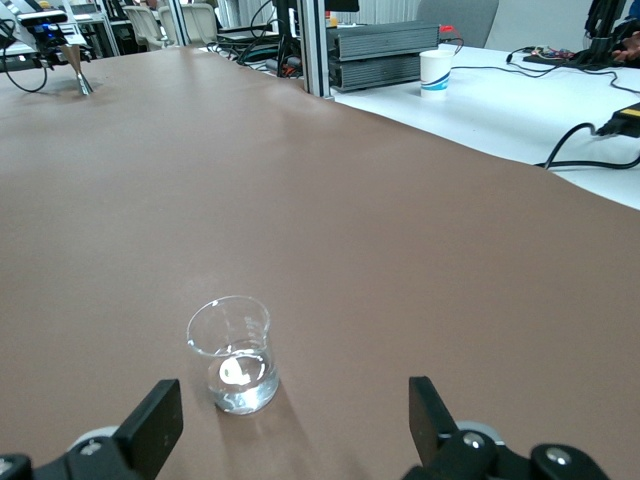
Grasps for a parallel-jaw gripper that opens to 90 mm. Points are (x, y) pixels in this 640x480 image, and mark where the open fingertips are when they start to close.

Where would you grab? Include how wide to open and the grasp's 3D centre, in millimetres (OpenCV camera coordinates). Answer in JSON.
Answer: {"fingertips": [[180, 377], [290, 338]], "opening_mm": 73, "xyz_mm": [-56, 76, 254]}

